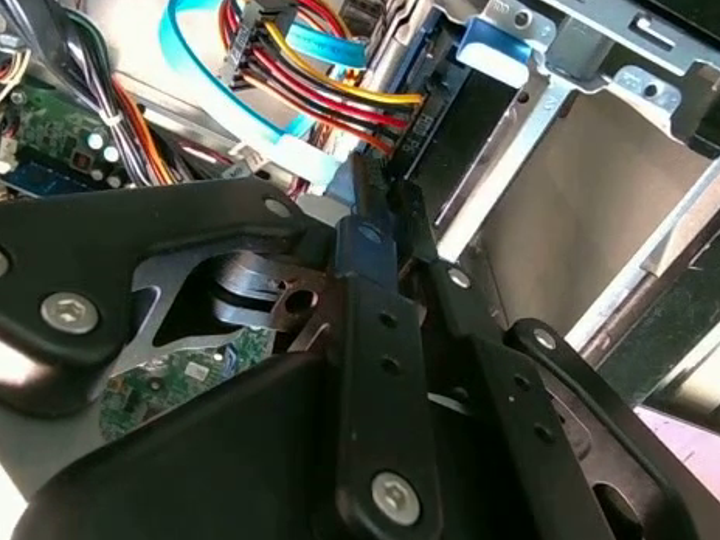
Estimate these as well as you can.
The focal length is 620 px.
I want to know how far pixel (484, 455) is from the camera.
The z-distance from the camera to pixel (484, 455) is 86 mm.
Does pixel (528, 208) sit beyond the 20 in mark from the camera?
no
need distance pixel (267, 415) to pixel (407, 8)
The distance separating pixel (267, 415) and pixel (407, 8) is roughly 151 mm.
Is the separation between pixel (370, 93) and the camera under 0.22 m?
yes
